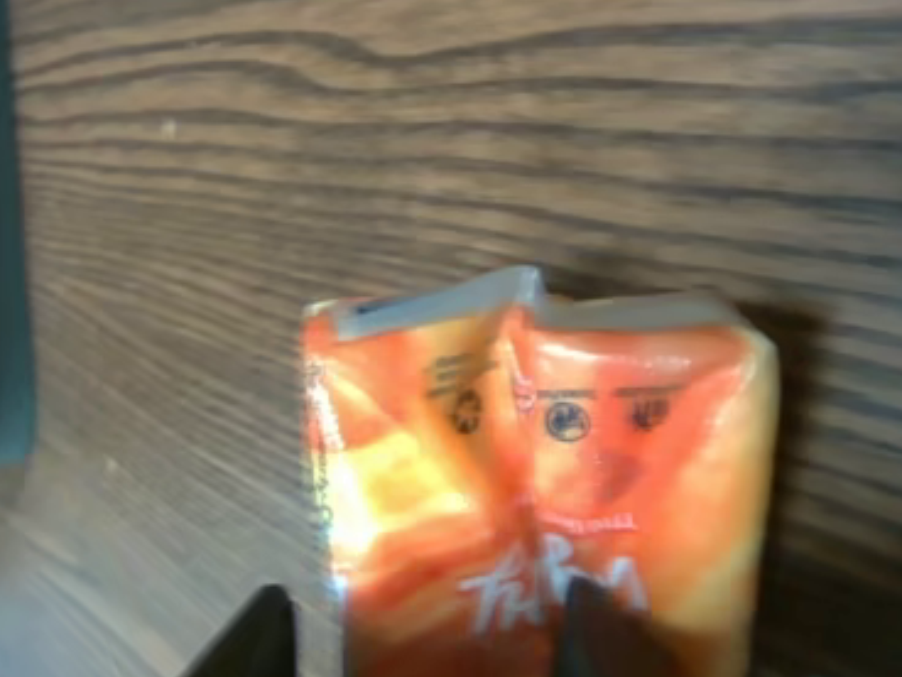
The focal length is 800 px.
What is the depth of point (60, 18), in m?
0.22
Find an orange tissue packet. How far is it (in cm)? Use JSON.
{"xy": [540, 430], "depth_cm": 8.2}
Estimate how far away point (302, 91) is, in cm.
14.4
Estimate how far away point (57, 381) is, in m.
0.25
